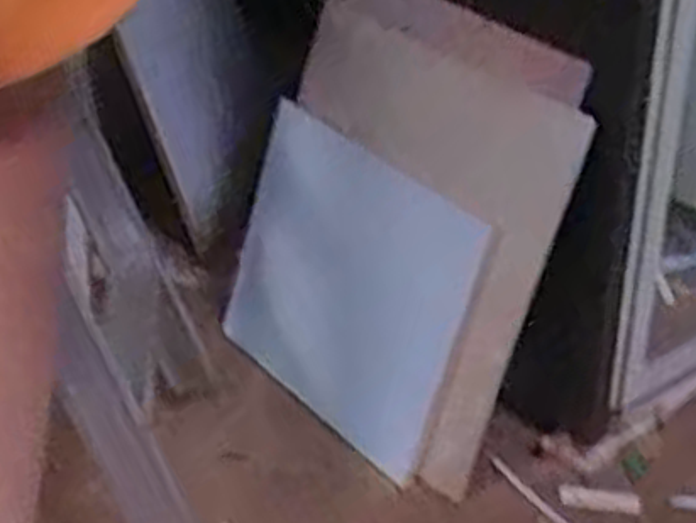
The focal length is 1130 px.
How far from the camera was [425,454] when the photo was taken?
5.566ft

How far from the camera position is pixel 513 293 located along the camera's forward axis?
1.597m

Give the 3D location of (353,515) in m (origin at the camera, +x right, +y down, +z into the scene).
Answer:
(0.008, 0.385, 1.692)

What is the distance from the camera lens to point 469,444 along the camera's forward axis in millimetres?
1658

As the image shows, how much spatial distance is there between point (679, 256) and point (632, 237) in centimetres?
66.2

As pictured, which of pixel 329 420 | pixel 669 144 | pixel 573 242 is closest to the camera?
pixel 669 144

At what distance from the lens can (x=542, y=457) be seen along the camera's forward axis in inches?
67.42

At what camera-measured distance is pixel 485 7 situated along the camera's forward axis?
1656 millimetres

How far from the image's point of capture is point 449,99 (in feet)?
5.512

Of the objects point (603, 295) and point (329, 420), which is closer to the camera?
point (603, 295)

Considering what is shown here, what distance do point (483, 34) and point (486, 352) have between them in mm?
455

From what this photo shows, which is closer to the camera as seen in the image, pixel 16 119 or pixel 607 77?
pixel 16 119

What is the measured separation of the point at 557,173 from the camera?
1525 mm

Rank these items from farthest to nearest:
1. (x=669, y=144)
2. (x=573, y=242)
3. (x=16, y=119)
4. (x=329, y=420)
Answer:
(x=329, y=420)
(x=573, y=242)
(x=669, y=144)
(x=16, y=119)

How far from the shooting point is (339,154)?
1815 mm

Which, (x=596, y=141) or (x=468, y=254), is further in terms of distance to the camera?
(x=468, y=254)

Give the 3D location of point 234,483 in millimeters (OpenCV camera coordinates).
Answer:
(-179, 350, 1766)

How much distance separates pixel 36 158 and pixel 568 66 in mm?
1210

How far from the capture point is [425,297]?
1.696m

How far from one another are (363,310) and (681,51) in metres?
0.646

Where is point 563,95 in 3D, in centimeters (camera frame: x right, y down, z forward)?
(28.5, -21.9, 152.1)

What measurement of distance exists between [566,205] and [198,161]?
711 mm

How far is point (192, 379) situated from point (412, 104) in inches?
22.29
